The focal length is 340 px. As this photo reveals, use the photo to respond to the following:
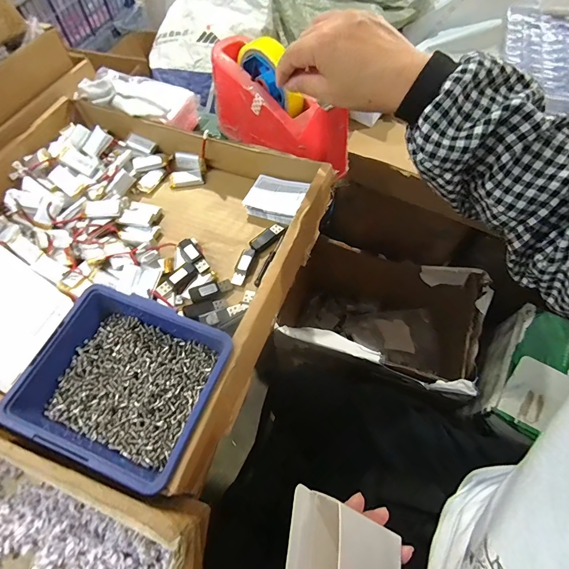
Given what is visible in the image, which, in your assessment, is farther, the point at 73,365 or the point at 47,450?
the point at 73,365

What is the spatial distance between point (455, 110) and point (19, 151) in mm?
487

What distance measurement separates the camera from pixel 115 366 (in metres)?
0.301

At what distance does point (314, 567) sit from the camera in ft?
0.774

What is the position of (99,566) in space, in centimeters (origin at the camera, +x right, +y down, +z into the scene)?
(-13.3, 20.2, 24.6)

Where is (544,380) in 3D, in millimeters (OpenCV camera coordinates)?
(511, 187, 674)

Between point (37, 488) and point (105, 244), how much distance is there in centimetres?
22.8

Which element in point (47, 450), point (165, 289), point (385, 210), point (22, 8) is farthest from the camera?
point (22, 8)

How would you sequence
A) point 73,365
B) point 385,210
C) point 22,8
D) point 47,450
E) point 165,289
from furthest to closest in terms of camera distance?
point 22,8 → point 385,210 → point 165,289 → point 73,365 → point 47,450

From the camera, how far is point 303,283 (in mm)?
1047

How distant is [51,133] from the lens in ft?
1.464

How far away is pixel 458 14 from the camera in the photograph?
104.7cm

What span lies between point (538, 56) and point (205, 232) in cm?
69.9

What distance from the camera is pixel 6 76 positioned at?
43.5cm

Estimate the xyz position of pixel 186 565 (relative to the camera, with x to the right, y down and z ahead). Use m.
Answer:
(-0.065, 0.187, 0.229)

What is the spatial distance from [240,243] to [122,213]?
142 millimetres

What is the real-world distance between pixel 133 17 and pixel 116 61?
0.428m

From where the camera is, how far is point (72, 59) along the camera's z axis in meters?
0.490

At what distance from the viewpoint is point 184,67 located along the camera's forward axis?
3.396ft

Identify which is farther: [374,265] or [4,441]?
[374,265]

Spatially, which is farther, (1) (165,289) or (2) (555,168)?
(1) (165,289)

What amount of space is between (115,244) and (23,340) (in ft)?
0.413

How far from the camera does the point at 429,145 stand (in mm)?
260
